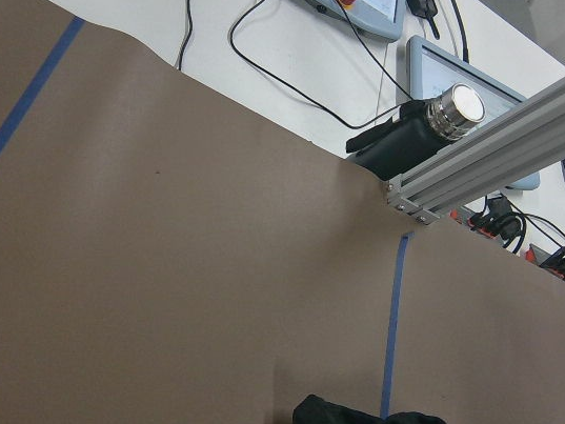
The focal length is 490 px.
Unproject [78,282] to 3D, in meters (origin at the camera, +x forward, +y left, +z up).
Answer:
(0.379, 0.156, -0.054)

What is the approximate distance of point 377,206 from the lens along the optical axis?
55.9 centimetres

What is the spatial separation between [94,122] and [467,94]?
0.372 m

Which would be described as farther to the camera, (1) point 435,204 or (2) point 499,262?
(2) point 499,262

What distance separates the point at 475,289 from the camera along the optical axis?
59.0 centimetres

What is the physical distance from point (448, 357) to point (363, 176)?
0.719 ft

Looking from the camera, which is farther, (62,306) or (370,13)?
(370,13)

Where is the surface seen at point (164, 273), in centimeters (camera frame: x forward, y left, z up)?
(41.4, 9.9, -5.1)

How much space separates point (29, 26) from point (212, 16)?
30.4 centimetres

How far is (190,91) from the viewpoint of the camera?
49.1 centimetres

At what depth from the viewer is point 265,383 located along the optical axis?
1.382 feet

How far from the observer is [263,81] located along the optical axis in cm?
69.0

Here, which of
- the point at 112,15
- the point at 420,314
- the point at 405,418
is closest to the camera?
the point at 405,418

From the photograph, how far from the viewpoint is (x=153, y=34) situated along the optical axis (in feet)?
2.053

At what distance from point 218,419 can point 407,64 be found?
2.221 ft

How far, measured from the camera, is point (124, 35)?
47.4cm

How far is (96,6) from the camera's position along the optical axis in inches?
23.64

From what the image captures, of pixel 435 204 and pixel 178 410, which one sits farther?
pixel 435 204

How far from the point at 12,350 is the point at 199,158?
0.728 ft

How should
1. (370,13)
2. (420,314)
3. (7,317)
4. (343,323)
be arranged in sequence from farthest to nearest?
(370,13), (420,314), (343,323), (7,317)

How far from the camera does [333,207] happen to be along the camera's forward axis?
52.7 cm

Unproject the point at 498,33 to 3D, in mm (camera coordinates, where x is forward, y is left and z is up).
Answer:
(1074, -480, 398)

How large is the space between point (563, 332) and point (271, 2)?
2.073 feet
